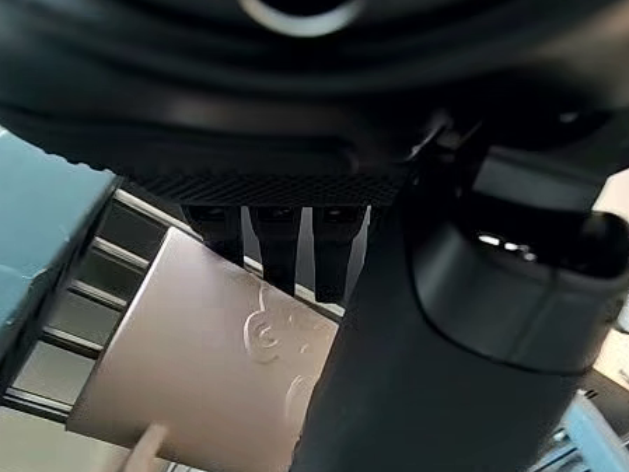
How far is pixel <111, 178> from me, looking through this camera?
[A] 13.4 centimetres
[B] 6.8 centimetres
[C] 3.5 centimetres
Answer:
A
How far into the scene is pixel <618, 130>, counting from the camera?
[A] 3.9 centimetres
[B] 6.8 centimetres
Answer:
B
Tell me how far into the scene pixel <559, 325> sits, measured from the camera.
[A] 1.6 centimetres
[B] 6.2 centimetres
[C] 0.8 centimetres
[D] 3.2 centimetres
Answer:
B
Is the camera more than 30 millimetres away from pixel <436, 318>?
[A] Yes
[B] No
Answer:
A
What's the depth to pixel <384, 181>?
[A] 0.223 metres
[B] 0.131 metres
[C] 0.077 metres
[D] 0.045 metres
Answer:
C
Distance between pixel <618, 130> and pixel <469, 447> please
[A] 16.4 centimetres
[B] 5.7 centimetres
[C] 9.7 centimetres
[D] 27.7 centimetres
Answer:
B
